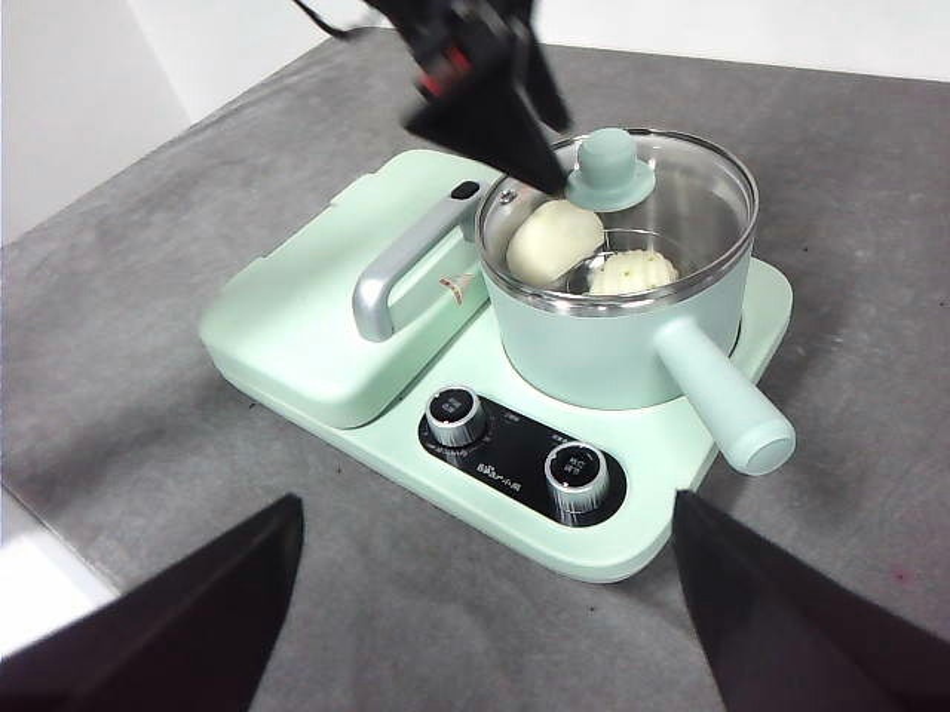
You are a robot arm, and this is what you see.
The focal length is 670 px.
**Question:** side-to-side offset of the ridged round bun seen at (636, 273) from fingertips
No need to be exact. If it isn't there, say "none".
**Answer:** 84 millimetres right

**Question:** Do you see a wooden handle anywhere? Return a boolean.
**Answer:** false

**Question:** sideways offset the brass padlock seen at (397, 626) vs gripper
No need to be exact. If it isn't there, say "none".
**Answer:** none

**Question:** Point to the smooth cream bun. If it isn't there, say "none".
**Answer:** (552, 241)

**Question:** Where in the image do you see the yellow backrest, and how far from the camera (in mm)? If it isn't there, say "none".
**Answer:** none

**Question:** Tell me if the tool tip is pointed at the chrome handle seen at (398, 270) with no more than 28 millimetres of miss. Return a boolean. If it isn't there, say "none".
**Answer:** false

